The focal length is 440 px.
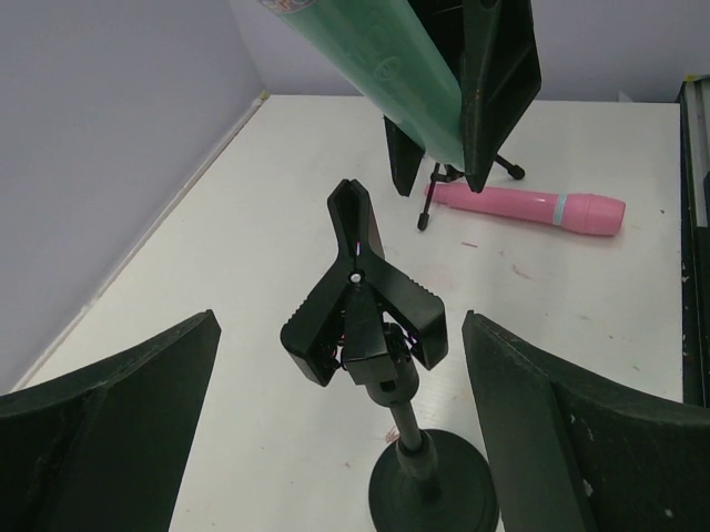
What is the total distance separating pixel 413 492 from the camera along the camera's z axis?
1.200 feet

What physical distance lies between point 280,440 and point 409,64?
1.254 feet

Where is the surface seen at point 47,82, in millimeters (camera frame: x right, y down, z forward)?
(-390, -237, 539)

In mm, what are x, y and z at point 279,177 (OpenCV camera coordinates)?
(-129, -152, 708)

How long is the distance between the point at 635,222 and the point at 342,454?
41.9 cm

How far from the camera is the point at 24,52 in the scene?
1.681 feet

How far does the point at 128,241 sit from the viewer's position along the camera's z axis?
0.681 m

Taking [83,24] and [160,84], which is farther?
[160,84]

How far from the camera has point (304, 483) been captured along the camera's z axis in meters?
0.403

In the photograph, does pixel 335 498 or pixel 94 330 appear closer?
pixel 335 498

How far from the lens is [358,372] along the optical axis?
135 mm

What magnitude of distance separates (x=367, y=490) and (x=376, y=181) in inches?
16.57

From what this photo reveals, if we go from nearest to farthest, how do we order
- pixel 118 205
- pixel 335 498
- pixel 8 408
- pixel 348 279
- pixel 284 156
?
1. pixel 8 408
2. pixel 348 279
3. pixel 335 498
4. pixel 118 205
5. pixel 284 156

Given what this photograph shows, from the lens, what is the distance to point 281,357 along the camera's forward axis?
1.621 feet

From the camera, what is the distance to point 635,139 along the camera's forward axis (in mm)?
583

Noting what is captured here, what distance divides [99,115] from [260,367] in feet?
1.415

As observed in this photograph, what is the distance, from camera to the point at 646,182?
533mm
